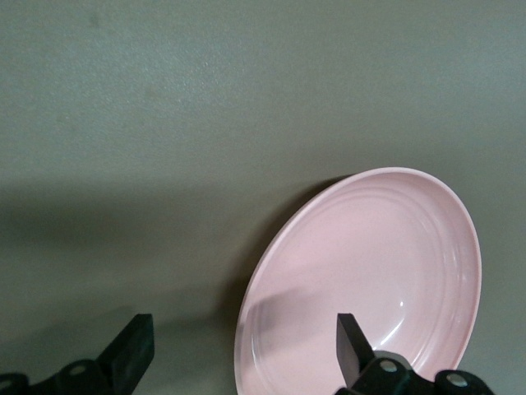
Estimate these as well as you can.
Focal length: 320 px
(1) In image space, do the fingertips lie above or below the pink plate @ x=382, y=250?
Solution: In the camera image, the fingertips are below the pink plate @ x=382, y=250.
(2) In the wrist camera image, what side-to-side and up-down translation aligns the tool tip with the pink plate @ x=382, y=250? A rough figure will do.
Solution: The alignment correction needed for the pink plate @ x=382, y=250 in the end effector's frame is 92 mm right and 23 mm up.
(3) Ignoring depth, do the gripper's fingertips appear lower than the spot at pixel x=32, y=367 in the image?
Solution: No.
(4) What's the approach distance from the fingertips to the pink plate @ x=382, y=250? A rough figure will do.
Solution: The approach depth from the fingertips to the pink plate @ x=382, y=250 is about 60 mm.
